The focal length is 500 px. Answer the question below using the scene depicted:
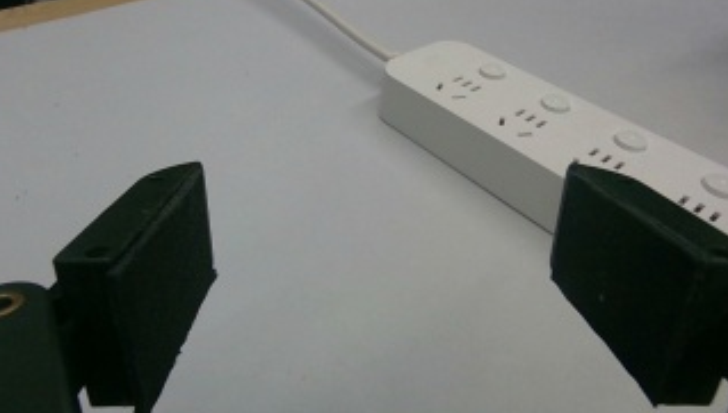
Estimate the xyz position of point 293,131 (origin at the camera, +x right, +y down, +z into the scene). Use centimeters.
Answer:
(-4.2, -4.4, 29.1)

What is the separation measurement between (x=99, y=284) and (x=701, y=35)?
1.641 feet

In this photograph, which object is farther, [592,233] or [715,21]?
[715,21]

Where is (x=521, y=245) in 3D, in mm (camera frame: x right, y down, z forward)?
(73, 18, 231)

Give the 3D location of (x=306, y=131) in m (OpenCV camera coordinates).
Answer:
(-0.034, -0.044, 0.291)

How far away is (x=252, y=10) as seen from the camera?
0.417 metres

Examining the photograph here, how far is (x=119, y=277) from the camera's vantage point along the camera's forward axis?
0.228 ft

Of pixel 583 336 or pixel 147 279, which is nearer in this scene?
pixel 147 279

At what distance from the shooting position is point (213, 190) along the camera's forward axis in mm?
249

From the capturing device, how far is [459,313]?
20.0 cm

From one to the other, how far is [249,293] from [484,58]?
0.199m

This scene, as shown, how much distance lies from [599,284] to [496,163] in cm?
15.7

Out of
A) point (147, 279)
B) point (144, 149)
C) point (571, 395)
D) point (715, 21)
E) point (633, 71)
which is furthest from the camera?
point (715, 21)

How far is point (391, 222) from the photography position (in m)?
0.238

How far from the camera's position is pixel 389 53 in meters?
0.323

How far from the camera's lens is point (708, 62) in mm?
384

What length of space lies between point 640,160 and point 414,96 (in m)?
0.115

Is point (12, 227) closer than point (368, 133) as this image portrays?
Yes

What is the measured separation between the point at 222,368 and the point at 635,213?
0.476 ft

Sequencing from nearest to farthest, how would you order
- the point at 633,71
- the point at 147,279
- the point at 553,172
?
the point at 147,279
the point at 553,172
the point at 633,71

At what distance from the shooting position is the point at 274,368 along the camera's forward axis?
0.178 m

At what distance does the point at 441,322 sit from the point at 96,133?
0.221 metres

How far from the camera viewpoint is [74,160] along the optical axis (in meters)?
0.261
